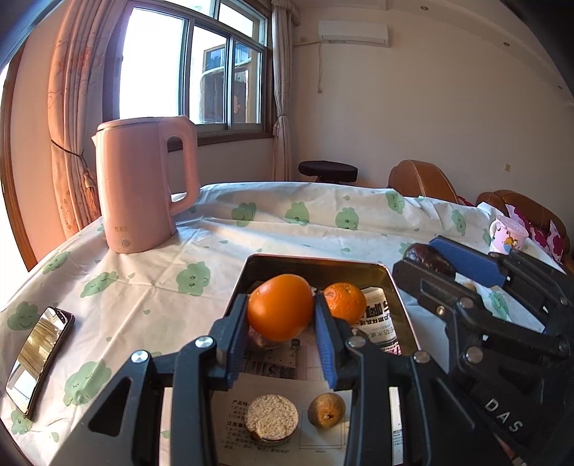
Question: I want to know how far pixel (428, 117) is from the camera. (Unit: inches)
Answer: 67 inches.

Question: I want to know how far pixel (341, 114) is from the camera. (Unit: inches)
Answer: 82 inches.

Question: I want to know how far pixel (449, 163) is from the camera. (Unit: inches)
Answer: 72 inches.

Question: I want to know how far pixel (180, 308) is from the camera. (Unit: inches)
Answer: 8 inches.

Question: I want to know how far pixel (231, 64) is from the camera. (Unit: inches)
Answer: 52 inches.

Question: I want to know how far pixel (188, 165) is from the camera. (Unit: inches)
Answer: 12 inches.

